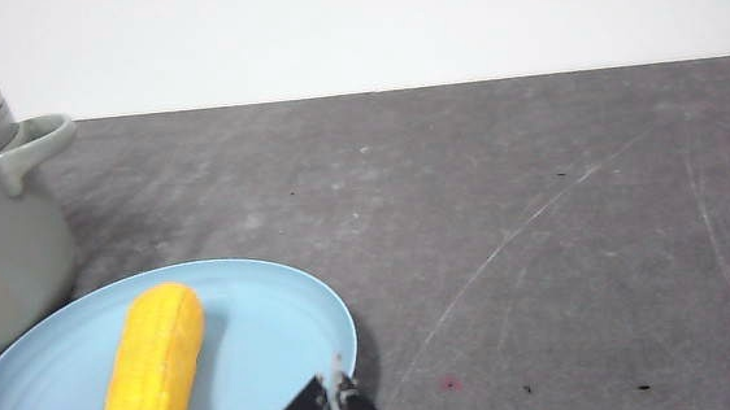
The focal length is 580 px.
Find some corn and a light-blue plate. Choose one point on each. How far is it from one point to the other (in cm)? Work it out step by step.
Corn: at (152, 380), depth ≈ 27.4 cm
Light-blue plate: at (278, 326), depth ≈ 35.2 cm
Gap in the image plane ≈ 5.5 cm
Depth gap = 35.2 − 27.4 = 7.8 cm
Straight-line distance = √(gap in the image plane² + depth gap²) = √(5.5² + 7.8²) = 9.5 cm
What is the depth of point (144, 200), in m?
0.555
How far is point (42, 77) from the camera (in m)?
0.798
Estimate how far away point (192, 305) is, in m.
0.337
